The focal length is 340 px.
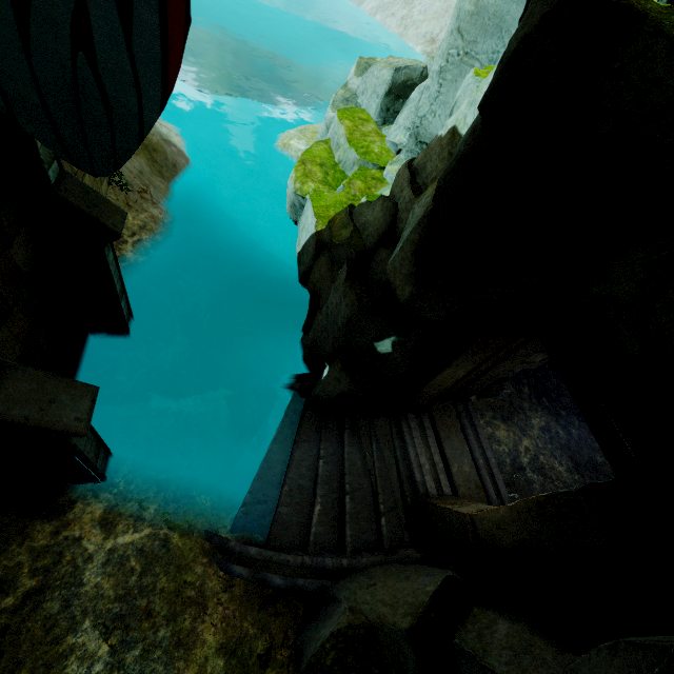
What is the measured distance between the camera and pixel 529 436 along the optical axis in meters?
7.81

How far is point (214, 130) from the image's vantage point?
591 inches

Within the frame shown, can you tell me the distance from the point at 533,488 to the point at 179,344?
8972 millimetres

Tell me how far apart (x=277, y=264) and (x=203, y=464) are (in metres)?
6.99

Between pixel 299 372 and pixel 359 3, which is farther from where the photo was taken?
pixel 359 3

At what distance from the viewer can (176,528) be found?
6277 mm

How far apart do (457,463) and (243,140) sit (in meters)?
15.8

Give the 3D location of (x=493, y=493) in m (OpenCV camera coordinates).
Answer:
(3.09, 3.09, 6.65)

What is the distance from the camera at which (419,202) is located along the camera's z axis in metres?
5.58

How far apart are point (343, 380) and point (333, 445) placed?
1.72 meters

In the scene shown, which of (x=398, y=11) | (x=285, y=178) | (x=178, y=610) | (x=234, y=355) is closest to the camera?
(x=178, y=610)

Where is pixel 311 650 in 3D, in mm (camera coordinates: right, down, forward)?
(-334, 4056, 4363)

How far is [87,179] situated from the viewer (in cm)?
798

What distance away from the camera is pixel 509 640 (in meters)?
3.83

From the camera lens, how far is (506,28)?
7641 mm

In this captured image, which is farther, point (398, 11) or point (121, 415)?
point (398, 11)

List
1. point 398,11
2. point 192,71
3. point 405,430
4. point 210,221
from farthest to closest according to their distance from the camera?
1. point 398,11
2. point 192,71
3. point 210,221
4. point 405,430

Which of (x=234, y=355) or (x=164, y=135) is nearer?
(x=234, y=355)

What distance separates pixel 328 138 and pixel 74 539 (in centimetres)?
1263

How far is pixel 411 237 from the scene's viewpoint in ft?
16.9

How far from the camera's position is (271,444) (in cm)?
768

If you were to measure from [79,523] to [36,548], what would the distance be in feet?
1.91

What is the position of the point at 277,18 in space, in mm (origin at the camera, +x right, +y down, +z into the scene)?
(-5766, -30870, 32656)
